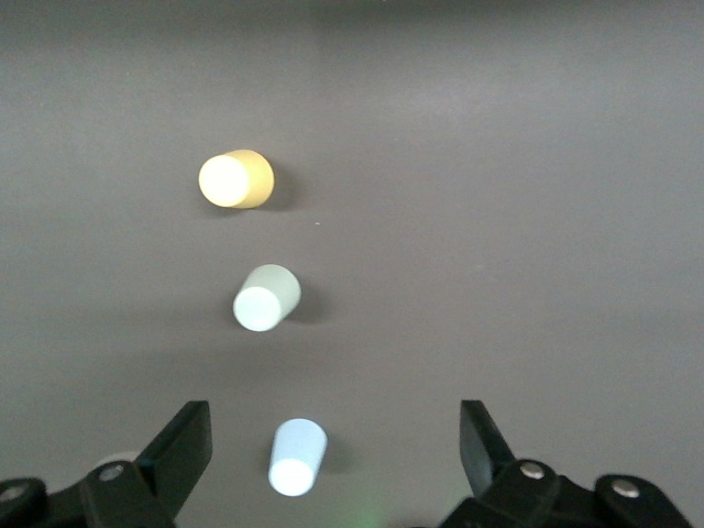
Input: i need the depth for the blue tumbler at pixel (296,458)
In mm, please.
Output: Depth: 558 mm.
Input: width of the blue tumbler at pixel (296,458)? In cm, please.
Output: 7.0 cm
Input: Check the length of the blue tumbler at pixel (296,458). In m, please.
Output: Somewhere around 0.105 m.
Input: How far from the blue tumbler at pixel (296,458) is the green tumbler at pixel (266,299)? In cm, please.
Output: Best guess: 22.3 cm.
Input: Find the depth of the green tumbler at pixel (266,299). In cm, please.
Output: I'd estimate 50.0 cm.
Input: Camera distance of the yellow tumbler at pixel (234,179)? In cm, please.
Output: The yellow tumbler at pixel (234,179) sits about 47.2 cm away.
